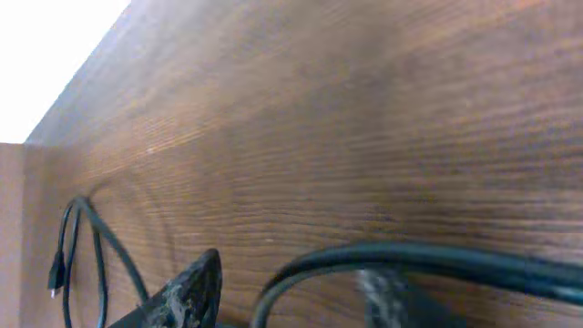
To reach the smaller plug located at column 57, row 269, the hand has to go left.
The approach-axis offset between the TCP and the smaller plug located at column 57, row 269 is 21.1 centimetres.
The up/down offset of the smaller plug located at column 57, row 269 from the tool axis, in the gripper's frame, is 20.9 centimetres down.
